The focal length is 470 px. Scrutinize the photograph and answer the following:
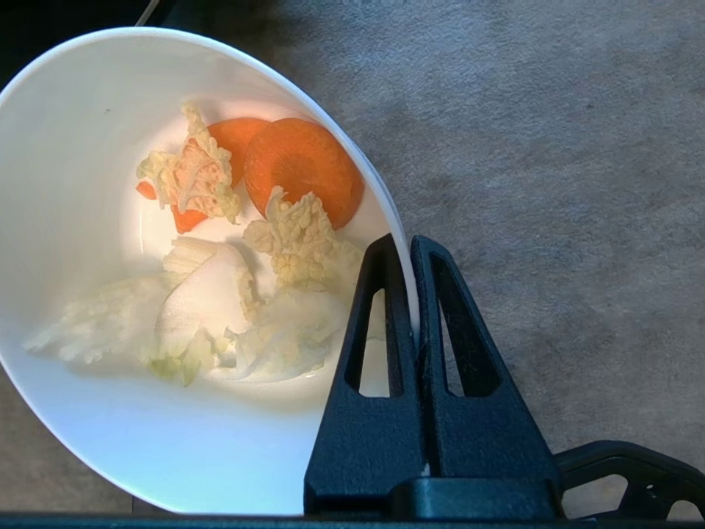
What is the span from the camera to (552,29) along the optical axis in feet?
2.15

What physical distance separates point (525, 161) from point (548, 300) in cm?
21.5

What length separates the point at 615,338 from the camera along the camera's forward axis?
27.73 inches

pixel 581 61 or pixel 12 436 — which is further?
pixel 12 436

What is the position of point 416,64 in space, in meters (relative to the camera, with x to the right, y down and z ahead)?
(0.094, -0.296, 0.697)

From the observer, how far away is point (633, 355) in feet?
2.31

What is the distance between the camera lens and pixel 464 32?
678 mm

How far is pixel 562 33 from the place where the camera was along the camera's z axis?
0.65 metres

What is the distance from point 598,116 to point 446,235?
0.27 m

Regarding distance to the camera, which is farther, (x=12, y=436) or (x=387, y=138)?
(x=12, y=436)

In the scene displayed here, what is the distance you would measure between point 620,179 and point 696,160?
10.4 centimetres

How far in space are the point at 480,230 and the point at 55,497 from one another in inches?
39.12

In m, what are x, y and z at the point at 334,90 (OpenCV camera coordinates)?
(-0.027, -0.266, 0.727)

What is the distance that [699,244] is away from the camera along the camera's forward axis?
0.66 m

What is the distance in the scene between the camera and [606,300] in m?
0.70

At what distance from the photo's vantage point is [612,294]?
2.281 feet

